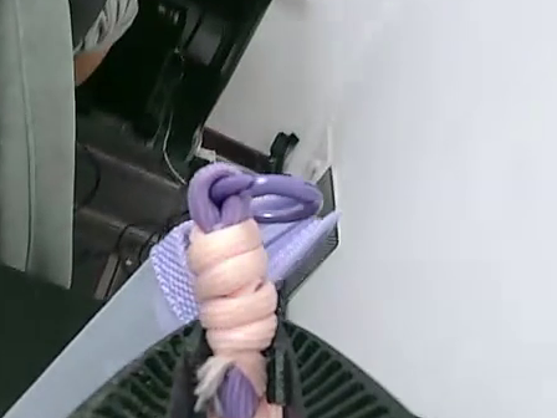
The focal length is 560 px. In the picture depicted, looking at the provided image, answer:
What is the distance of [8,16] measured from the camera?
0.471 metres

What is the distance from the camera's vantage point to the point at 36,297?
1.266 ft

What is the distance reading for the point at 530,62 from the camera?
0.665 meters

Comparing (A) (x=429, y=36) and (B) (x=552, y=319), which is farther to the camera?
(A) (x=429, y=36)

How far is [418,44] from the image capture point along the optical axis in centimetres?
94.2

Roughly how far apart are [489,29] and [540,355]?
0.453m

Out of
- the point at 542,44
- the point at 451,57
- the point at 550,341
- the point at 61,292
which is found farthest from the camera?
the point at 451,57

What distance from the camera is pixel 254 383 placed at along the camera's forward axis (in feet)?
0.393

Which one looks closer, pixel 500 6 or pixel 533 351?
pixel 533 351

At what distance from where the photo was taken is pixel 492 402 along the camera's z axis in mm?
549

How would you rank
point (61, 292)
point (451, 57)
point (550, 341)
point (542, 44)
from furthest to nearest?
1. point (451, 57)
2. point (542, 44)
3. point (550, 341)
4. point (61, 292)

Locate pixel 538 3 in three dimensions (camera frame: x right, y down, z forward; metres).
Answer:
(0.308, -0.243, 0.684)

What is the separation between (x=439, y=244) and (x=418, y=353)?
140 millimetres

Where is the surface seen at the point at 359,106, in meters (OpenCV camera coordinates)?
(0.153, -0.192, 1.070)

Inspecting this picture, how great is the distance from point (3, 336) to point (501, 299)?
468 millimetres

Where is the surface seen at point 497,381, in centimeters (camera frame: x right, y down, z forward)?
(21.6, 17.0, 55.2)

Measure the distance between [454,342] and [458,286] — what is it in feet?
0.219

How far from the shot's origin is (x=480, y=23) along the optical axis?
0.793m

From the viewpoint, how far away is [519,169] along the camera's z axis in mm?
626

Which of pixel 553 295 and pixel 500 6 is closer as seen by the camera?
pixel 553 295

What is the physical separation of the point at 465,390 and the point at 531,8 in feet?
1.499

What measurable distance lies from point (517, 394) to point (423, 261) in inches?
9.33

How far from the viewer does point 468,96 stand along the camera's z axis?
30.12 inches
